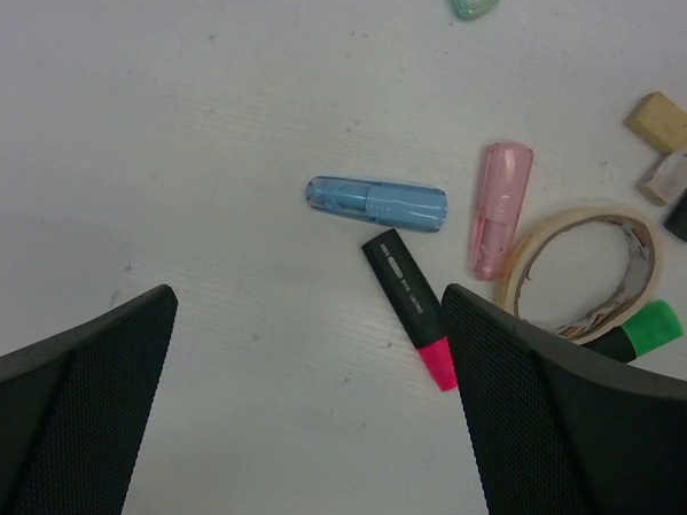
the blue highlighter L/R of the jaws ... right
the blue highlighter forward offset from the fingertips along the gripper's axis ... 116 millimetres
